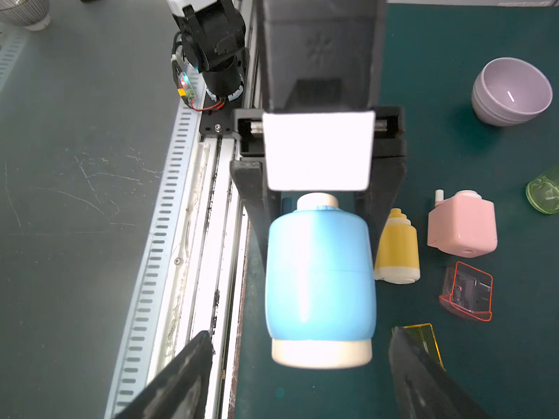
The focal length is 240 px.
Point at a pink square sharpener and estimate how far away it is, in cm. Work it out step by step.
Pixel: (461, 224)
Edge pixels: (462, 256), (463, 190)
Size in the image = √((463 − 462)² + (256 − 190)²) = 66 px
Actual size ≈ 8.4 cm
Depth = focal length × actual size / size in the image = 240 × 8.4 / 66 = 30.5 cm
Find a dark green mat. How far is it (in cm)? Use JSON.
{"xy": [539, 349], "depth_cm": 33.2}
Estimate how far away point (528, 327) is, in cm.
34.1
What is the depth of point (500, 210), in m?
0.40
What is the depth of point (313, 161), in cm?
8.9
